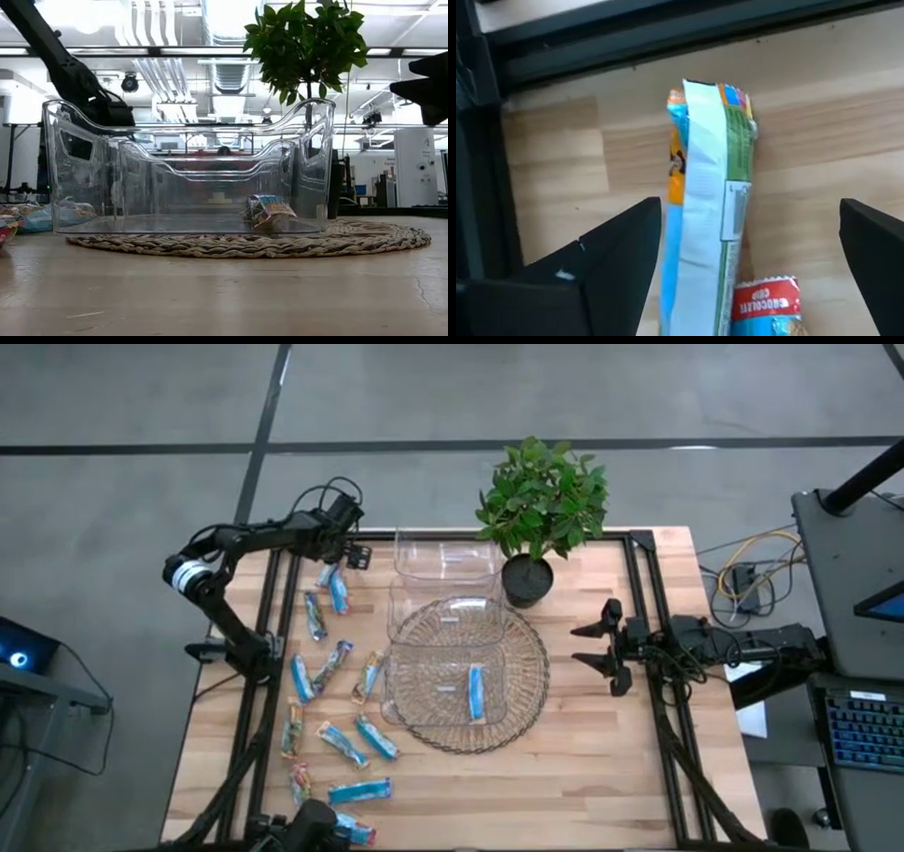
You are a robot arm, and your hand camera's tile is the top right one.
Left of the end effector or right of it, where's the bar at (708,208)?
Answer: left
